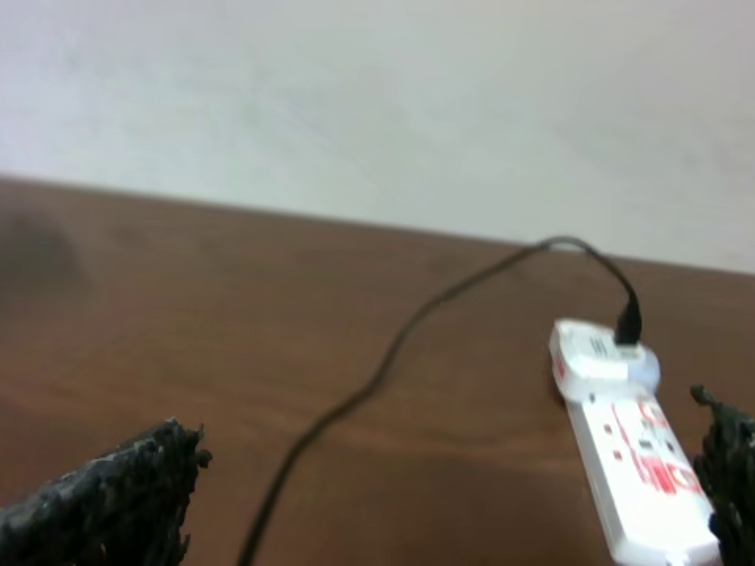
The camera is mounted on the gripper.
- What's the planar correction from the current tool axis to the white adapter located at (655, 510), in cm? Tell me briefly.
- Shift 12.2 centimeters right and 16.4 centimeters down.
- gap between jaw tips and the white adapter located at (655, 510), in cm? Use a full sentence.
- Measured at the fingertips, my distance to the white adapter located at (655, 510) is 24.4 centimeters.
